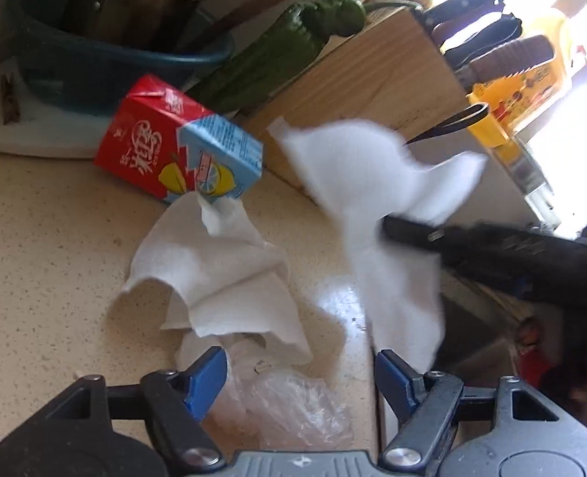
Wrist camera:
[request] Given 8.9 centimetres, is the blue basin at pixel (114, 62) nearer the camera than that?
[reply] No.
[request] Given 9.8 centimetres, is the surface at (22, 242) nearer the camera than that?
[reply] No.
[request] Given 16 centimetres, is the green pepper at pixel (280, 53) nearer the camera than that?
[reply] No.
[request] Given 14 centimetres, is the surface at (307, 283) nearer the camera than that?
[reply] No.
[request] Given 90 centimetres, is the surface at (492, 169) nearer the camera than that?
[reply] Yes.
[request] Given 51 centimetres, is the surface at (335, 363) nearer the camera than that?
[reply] Yes.
